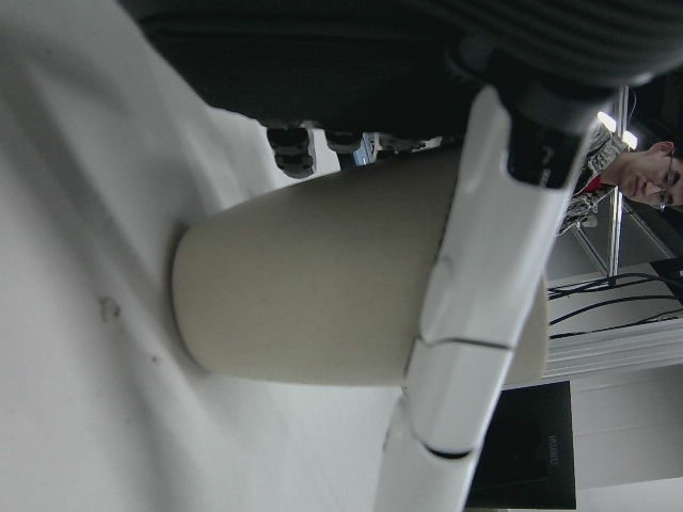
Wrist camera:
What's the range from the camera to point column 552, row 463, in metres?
~1.25 m.
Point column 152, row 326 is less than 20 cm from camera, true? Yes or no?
Yes.
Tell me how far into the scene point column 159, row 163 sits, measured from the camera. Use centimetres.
~17 cm.
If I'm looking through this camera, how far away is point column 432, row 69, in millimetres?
~84 mm.
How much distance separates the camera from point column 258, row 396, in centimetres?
~21 cm.
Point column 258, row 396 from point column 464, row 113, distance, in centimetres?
~15 cm.
